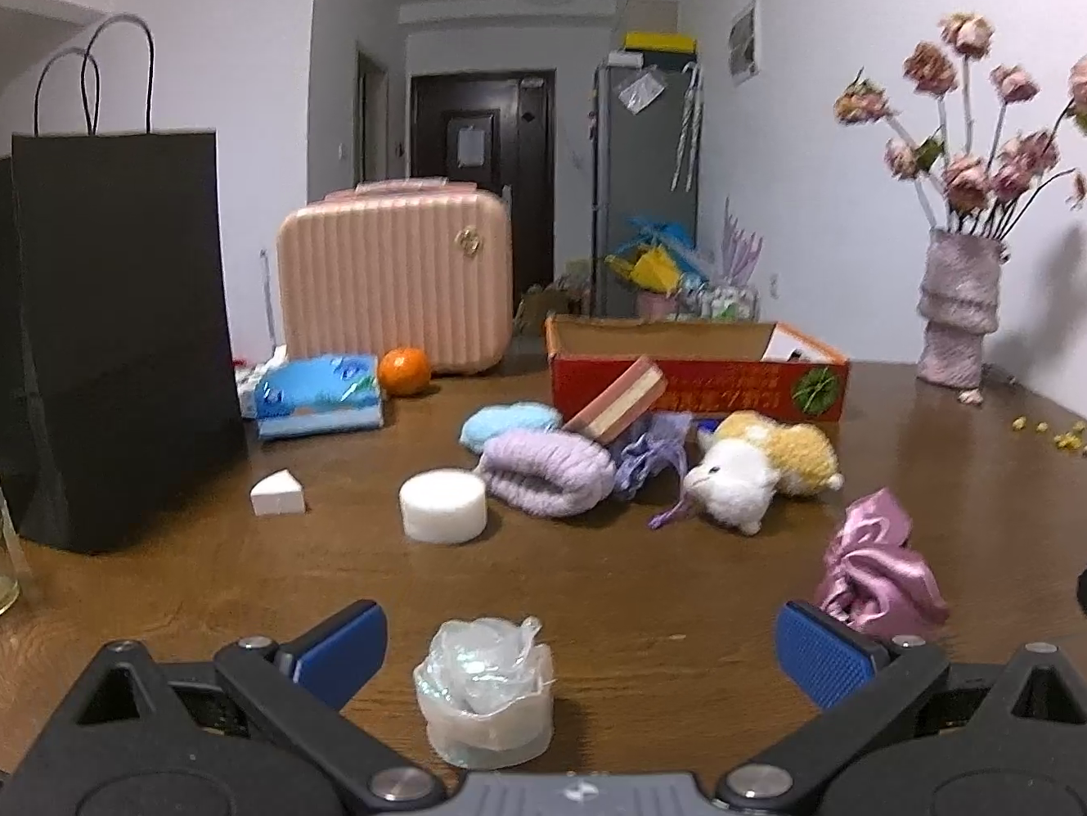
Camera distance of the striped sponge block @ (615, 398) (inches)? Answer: around 18.2 in
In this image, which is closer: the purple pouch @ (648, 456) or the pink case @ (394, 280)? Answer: the purple pouch
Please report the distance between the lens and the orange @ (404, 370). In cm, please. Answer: around 69.0 cm
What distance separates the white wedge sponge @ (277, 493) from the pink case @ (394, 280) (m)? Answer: around 0.378 m
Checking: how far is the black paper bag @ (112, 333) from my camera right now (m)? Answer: around 0.373 m
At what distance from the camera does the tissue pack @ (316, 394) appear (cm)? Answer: around 57.2 cm
